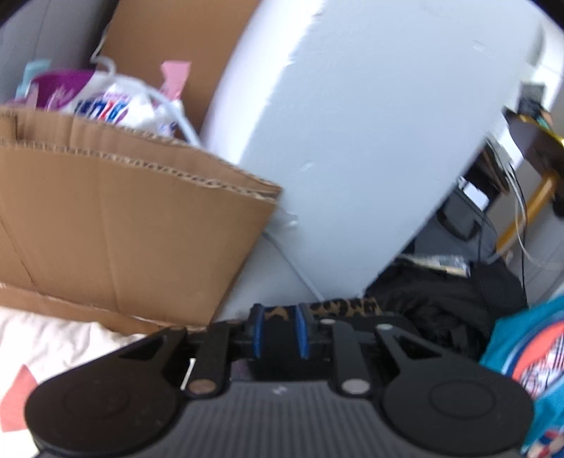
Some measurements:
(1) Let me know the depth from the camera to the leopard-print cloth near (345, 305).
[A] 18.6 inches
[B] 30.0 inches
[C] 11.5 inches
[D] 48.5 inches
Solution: C
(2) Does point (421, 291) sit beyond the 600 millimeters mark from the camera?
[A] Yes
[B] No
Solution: B
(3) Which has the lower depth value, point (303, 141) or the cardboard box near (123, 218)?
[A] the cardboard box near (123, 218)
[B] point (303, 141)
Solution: A
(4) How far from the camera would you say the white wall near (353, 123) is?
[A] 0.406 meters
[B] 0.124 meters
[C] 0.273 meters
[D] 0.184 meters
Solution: D
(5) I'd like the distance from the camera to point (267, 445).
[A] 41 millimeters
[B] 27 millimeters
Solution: A
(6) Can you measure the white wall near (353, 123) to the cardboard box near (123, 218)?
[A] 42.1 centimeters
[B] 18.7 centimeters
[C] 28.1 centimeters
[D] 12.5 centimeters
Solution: B
